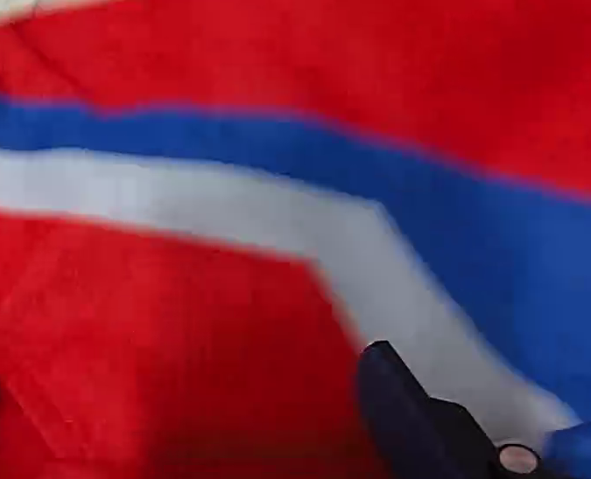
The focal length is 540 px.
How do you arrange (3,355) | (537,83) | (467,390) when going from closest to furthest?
(3,355) → (467,390) → (537,83)

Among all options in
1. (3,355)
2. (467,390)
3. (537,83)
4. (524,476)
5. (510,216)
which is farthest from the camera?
(537,83)

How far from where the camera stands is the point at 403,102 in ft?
0.535

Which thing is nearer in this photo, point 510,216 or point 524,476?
point 524,476

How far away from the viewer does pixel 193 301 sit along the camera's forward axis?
0.410 ft

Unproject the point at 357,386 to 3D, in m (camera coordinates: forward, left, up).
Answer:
(0.114, -0.014, -0.032)

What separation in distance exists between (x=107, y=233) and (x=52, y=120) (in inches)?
1.58

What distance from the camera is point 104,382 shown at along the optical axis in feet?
0.363

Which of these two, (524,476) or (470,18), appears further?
(470,18)

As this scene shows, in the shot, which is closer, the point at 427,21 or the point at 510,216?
the point at 510,216

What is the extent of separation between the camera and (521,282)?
5.57 inches

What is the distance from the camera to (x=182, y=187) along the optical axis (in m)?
0.137

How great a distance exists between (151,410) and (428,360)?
69mm

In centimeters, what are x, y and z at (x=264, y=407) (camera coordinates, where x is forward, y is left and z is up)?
(11.7, 0.6, -3.8)

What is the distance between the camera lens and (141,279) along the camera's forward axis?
124 millimetres

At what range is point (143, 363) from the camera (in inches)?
4.51

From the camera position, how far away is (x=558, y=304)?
0.138 metres

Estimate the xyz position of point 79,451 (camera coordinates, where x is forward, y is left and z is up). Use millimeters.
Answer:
(101, 43, -46)

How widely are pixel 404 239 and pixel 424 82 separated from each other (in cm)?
5.6

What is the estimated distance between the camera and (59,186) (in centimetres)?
13.1

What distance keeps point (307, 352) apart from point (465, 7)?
0.139 m

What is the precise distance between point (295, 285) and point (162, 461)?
53 mm

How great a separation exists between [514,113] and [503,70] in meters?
0.018
